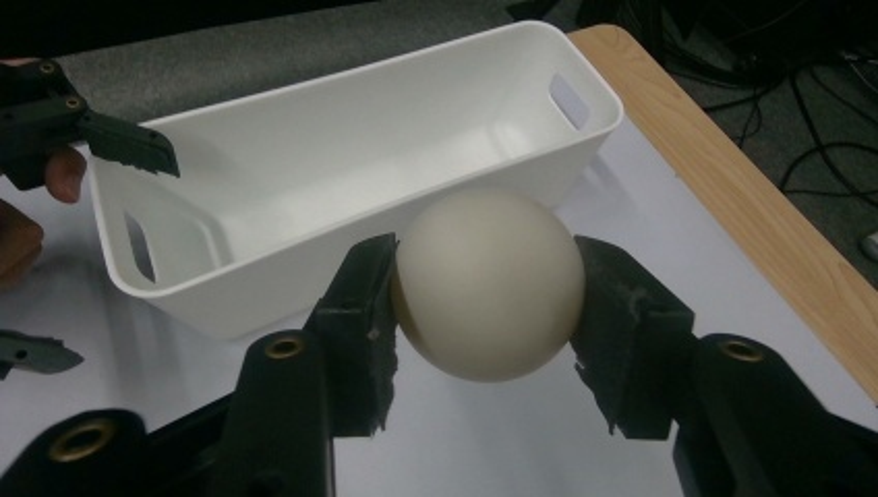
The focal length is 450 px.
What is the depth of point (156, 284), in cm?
22.3
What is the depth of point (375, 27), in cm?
133.1
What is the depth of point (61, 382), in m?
0.26
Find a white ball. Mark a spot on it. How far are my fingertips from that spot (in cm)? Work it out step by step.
Where the fingertips would meet: pixel (473, 274), depth ≈ 11.2 cm
White ball: pixel (489, 274), depth ≈ 8.1 cm
Forward = object depth - fingertip depth = 8.1 - 11.2 = -3.1 cm
Right of the fingertips ≈ 0.0 cm
Down from the fingertips ≈ -0.2 cm
Straight-line distance = √(forward² + right² + down²) = √((-3.1)² + 0.0² + (-0.2)²) = 3.1 cm
